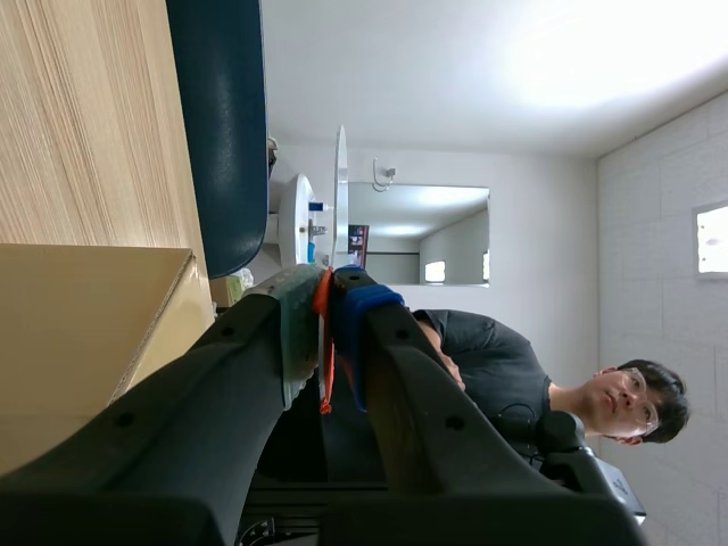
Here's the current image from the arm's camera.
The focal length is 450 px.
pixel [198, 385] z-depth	0.07 meters
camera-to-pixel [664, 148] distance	2.26 meters
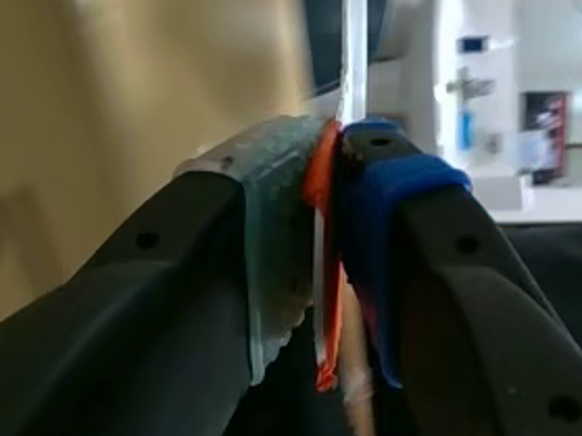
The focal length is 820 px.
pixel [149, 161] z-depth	0.13 meters
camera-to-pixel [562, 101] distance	2.71 meters
